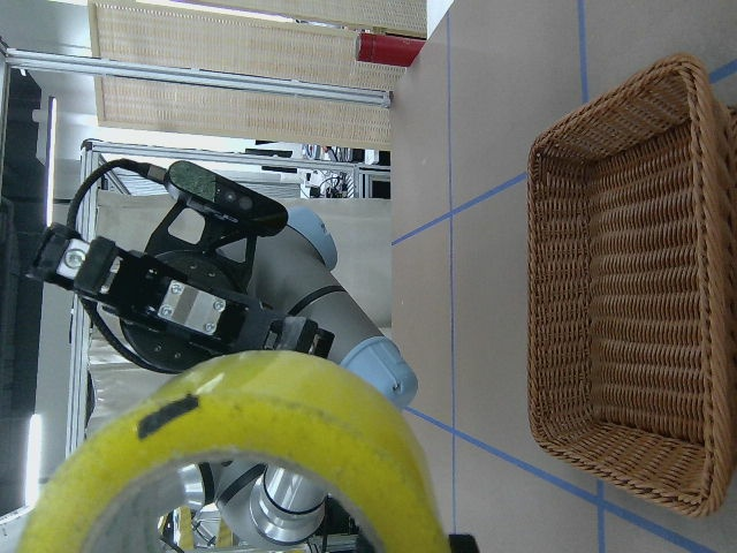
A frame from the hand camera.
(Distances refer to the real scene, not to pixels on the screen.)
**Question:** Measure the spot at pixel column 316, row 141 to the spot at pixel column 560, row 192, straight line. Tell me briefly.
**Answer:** Best guess: 1455 mm.

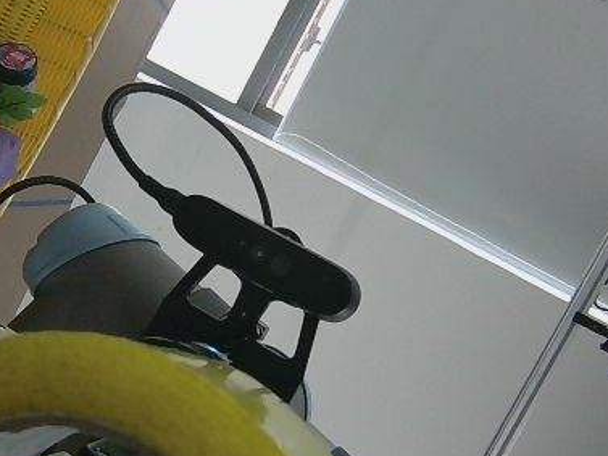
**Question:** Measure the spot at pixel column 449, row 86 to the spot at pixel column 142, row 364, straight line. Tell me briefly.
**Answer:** Best guess: 2558 mm.

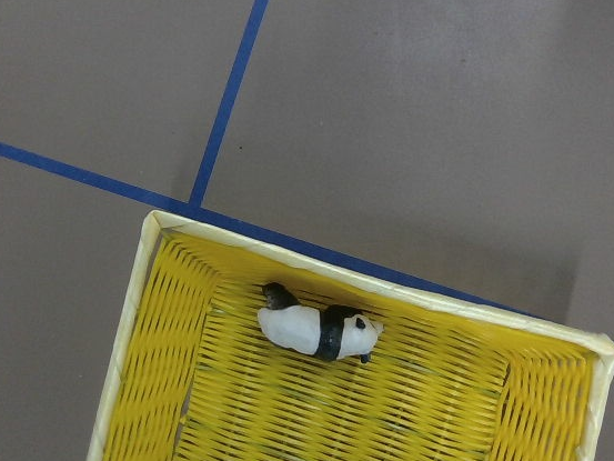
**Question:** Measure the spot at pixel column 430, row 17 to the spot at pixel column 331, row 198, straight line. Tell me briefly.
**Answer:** Best guess: 150 mm.

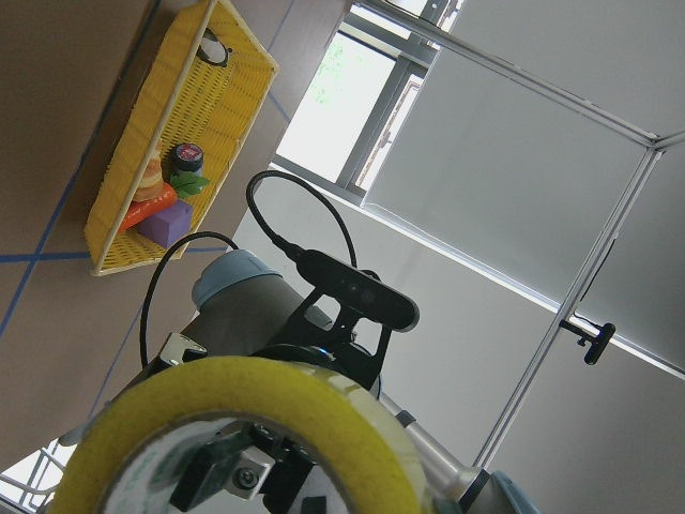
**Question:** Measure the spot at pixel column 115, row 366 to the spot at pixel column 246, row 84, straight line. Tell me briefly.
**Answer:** Best guess: 653 mm.

